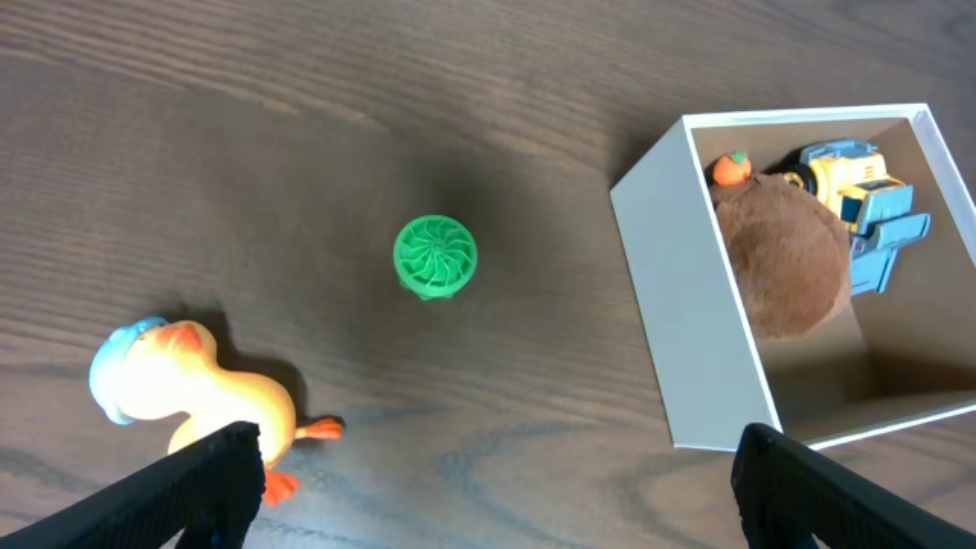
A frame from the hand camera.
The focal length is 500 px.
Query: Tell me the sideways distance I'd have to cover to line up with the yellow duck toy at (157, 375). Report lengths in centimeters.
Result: left: 16.4 cm
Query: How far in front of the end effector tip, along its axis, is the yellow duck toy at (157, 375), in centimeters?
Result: 12.3 cm
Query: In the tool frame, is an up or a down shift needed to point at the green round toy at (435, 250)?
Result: down
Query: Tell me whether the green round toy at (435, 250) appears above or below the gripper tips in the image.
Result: above
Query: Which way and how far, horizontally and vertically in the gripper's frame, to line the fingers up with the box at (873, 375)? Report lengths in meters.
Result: right: 0.290 m, down: 0.161 m
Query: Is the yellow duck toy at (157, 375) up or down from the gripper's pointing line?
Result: down
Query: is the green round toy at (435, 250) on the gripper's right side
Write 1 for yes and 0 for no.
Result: 0
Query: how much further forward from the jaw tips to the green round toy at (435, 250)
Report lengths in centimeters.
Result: 20.5 cm
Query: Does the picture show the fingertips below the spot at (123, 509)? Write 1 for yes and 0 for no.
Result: 0
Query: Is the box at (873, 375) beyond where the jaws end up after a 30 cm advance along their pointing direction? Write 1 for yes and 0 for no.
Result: 0
